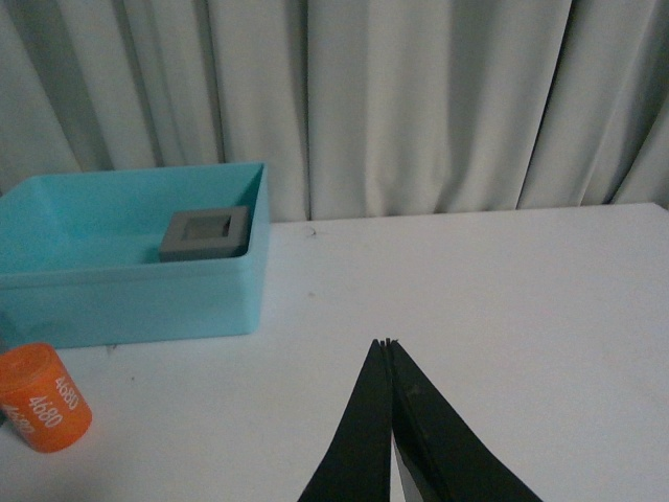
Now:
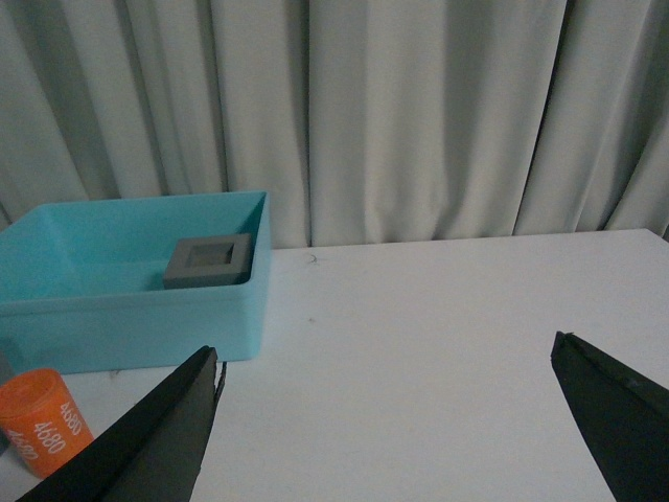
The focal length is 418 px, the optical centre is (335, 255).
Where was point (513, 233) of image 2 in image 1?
[518, 206]
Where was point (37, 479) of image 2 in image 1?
[35, 452]
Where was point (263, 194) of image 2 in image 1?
[261, 165]
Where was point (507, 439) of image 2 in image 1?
[509, 414]
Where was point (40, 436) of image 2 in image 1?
[35, 410]
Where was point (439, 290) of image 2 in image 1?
[441, 264]
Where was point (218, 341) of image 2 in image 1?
[216, 315]
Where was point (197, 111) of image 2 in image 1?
[191, 77]
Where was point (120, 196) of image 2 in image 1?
[114, 167]
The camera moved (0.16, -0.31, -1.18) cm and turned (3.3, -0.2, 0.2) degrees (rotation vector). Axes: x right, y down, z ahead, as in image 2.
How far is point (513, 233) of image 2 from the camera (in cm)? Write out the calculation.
Match in image 1: (518, 206)
Lens distortion: small
Without the rotation = (518, 206) rotated by (-3.3, 0.2, -0.2) degrees = (519, 230)
Parallax in x = 519 - 513 = 6 px, too small to triangulate
Depth by eye ~ 66.1 cm
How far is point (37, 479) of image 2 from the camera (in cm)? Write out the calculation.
Match in image 1: (35, 452)
Lens distortion: small
Without the rotation = (35, 452) rotated by (-3.3, 0.2, -0.2) degrees = (29, 483)
Parallax in x = 29 - 37 = -8 px, too small to triangulate
Depth by eye ~ 33.8 cm
